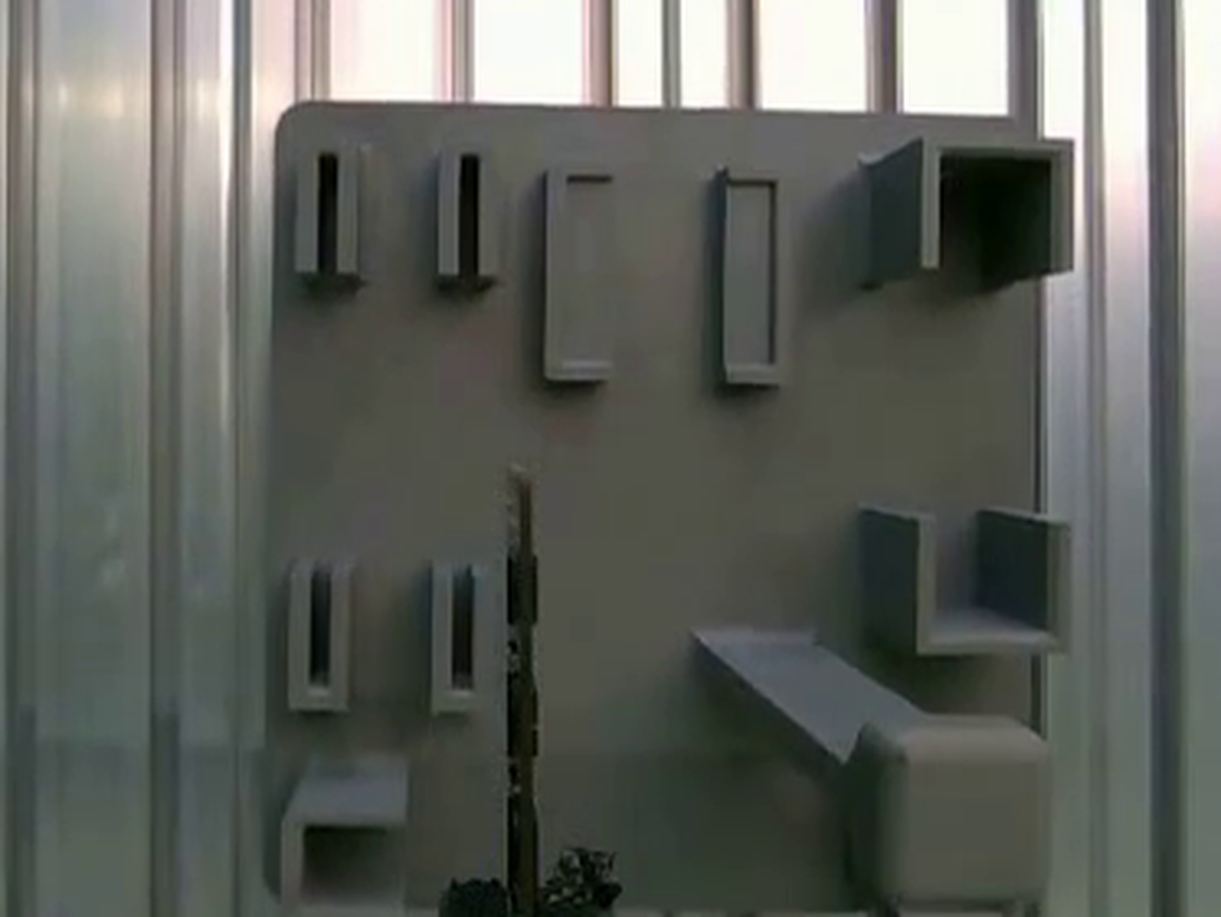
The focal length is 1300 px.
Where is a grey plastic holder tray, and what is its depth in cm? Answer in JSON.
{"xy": [741, 329], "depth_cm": 34.0}
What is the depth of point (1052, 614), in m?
0.312
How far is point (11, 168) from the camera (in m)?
0.353
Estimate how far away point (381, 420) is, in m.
0.348
